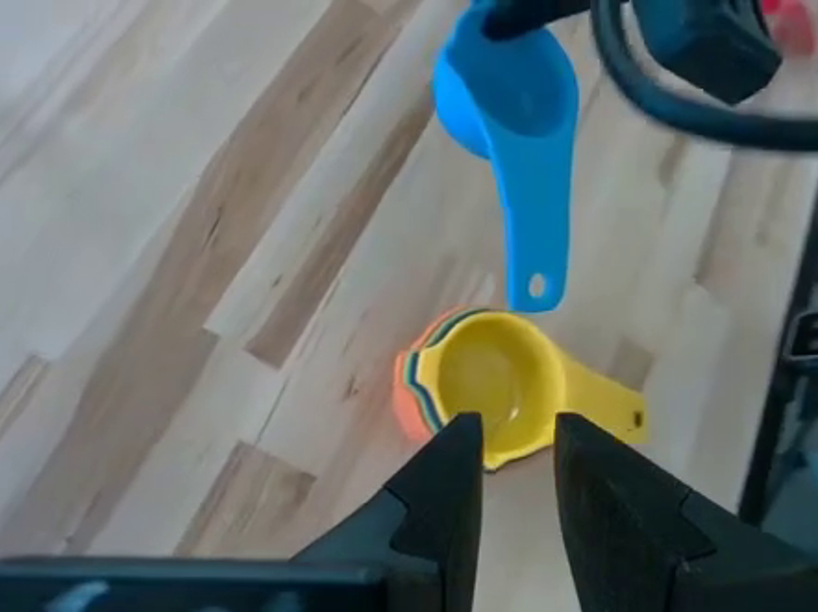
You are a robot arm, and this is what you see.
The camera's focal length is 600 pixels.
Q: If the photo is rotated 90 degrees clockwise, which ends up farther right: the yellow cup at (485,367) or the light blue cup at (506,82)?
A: the light blue cup
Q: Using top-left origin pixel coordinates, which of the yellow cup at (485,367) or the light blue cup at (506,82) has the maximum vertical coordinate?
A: the yellow cup
